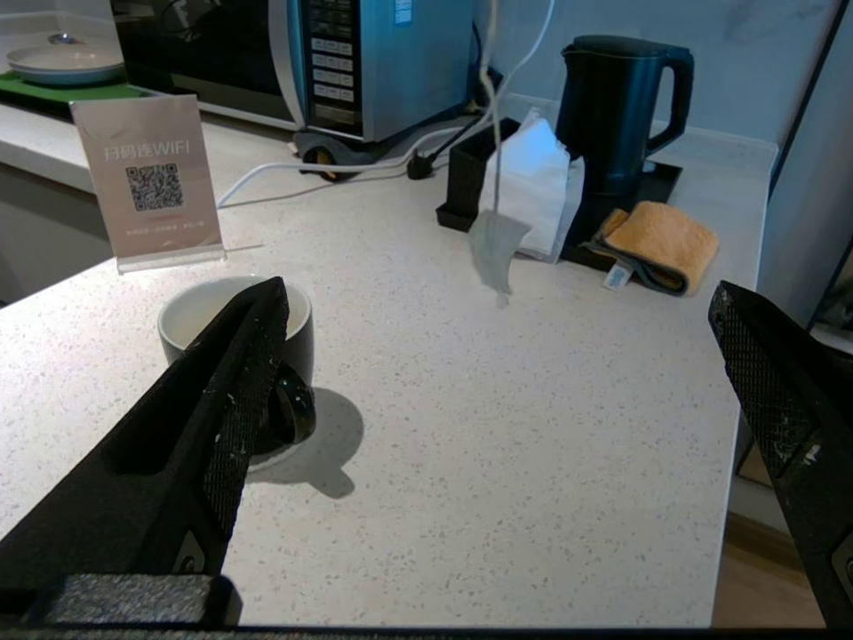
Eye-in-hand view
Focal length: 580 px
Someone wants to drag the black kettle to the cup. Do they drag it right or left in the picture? Left.
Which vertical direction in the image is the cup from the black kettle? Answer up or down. Down.
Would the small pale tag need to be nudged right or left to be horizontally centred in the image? Right.
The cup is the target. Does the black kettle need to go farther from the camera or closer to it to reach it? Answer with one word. Closer.
